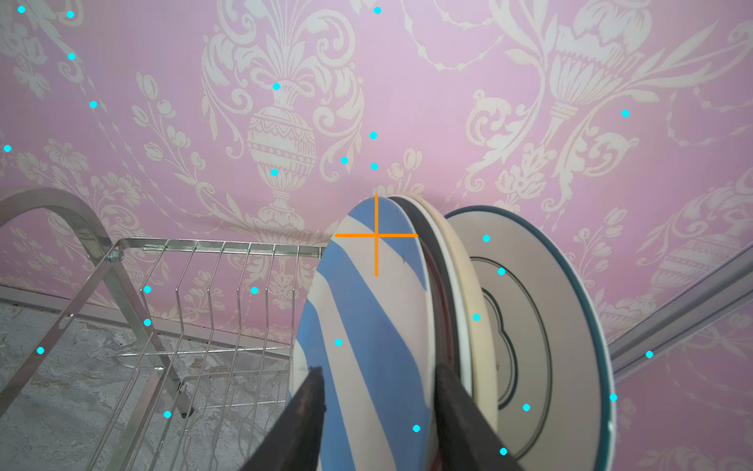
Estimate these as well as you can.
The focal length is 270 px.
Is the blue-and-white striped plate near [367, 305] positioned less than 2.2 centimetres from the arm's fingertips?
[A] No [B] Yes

[A]

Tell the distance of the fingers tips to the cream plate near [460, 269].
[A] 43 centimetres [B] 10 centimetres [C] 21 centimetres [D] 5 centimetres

[D]

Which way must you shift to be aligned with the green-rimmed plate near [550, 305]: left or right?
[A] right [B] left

[A]

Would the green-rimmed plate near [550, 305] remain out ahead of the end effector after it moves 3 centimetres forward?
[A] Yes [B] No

[A]

